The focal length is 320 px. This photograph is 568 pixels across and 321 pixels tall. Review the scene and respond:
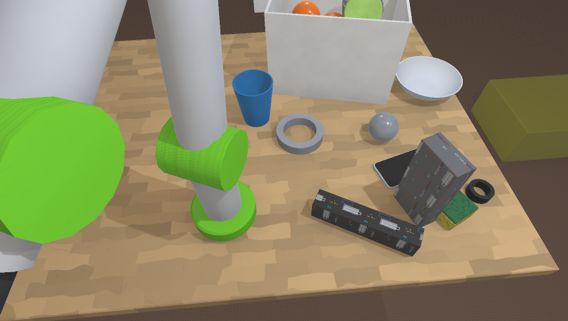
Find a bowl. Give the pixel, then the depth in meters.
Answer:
(429,78), 0.866 meters

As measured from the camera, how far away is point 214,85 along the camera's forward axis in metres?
0.383

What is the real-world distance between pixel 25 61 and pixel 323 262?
507 mm

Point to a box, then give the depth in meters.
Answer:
(432, 179), 0.523 meters

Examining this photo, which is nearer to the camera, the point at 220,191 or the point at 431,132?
the point at 220,191

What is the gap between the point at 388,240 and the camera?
57.4 cm

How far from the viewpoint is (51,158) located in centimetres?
19.3

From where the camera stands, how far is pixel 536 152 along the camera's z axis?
1.771m

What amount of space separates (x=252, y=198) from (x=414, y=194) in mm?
300

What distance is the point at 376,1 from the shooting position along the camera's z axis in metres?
0.665

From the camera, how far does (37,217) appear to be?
0.636 ft

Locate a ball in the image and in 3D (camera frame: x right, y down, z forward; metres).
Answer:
(383, 126), at (0.214, -0.073, 0.692)

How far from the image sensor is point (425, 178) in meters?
0.538

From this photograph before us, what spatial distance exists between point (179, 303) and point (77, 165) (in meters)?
0.406

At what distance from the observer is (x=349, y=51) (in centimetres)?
71.0

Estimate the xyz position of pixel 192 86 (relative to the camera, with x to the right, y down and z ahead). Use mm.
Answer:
(-105, -85, 371)

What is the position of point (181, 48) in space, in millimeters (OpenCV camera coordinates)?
(-109, -119, 340)

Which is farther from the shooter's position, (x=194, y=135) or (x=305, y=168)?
(x=305, y=168)

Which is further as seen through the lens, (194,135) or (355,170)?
(355,170)

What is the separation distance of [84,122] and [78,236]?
20.14 inches
